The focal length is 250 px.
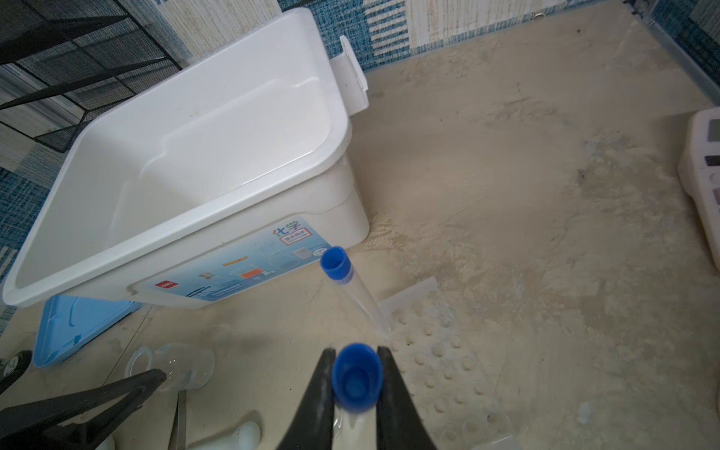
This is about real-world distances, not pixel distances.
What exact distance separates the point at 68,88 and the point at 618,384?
887 millimetres

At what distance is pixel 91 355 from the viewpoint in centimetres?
38.2

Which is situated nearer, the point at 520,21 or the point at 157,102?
the point at 157,102

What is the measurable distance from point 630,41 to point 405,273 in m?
0.42

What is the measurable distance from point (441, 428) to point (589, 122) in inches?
14.26

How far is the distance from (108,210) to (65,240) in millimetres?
57

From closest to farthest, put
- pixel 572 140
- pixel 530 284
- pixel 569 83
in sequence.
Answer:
pixel 530 284
pixel 572 140
pixel 569 83

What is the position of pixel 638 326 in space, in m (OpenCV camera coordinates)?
(0.240, 0.083, 0.215)

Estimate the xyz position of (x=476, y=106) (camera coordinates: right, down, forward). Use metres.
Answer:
(0.175, -0.158, 0.370)

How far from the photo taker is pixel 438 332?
25.7 cm

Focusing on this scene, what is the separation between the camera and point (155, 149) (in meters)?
0.36

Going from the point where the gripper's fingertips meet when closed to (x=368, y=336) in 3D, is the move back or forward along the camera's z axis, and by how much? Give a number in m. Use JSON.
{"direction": "forward", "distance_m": 0.182}

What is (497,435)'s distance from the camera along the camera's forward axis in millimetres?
211

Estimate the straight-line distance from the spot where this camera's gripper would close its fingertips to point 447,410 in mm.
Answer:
191

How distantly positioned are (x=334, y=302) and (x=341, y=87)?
0.720 feet

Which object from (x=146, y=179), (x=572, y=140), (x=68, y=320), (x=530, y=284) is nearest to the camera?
(x=530, y=284)

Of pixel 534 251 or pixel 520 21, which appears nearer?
pixel 534 251

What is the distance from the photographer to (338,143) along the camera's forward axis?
0.17 m

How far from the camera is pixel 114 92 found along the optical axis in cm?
57.1

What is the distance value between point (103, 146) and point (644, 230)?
620 millimetres

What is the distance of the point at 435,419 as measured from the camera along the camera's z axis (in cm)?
22.7

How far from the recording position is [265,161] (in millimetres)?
419

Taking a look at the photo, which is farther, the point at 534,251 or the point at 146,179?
the point at 146,179

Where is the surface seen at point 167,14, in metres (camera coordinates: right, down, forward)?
(-0.342, -0.352, 0.459)

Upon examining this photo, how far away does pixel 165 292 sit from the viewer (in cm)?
28.1

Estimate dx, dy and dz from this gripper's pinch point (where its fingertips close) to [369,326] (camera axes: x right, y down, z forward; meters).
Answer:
(0.016, 0.058, 0.186)

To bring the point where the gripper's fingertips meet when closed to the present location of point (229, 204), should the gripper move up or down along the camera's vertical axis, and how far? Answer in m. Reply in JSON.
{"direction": "up", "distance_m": 0.062}
